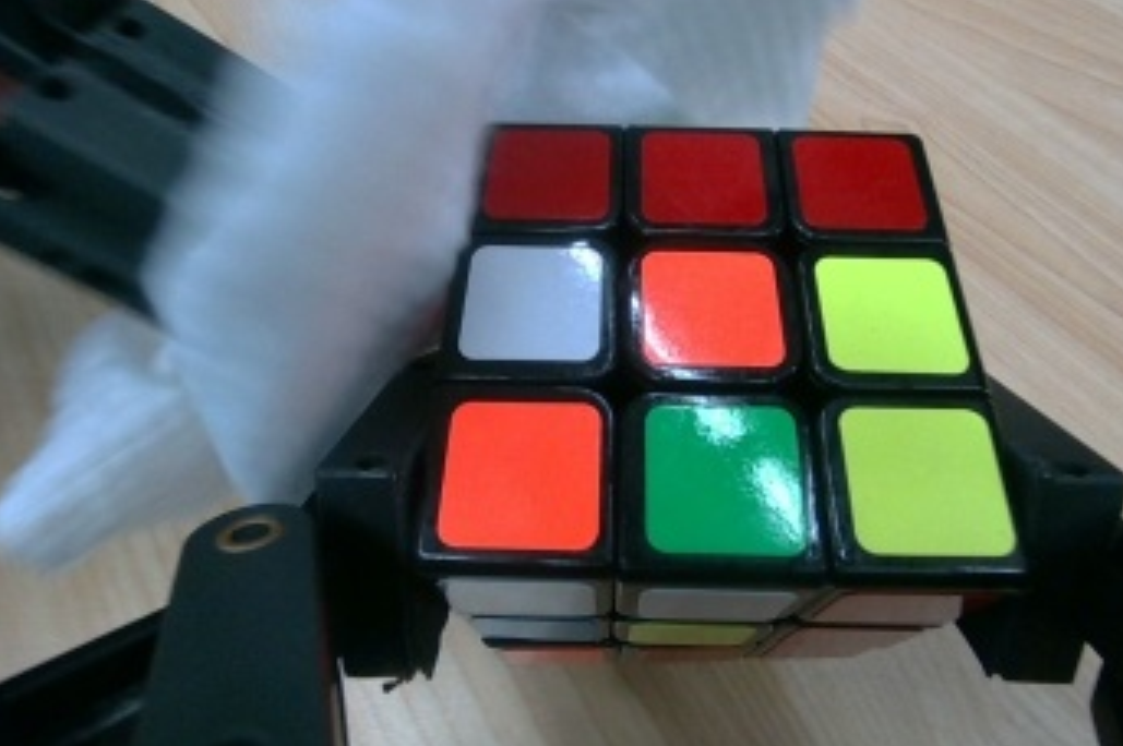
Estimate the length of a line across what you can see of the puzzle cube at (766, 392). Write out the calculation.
Actual size ≈ 4.8 cm
Edges: (443, 392), (987, 392)
Size in the image = 987 - 443 = 544 px
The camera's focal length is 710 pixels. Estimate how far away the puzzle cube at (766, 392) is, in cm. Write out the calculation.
Depth = focal length * actual size / size in the image = 710 * 4.8 / 544 = 6.3 cm
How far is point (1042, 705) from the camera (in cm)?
13.5
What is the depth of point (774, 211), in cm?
7.2
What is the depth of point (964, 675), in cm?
13.8
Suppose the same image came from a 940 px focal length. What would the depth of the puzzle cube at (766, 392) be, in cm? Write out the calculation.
Depth = focal length * actual size / size in the image = 940 * 4.8 / 544 = 8.3 cm
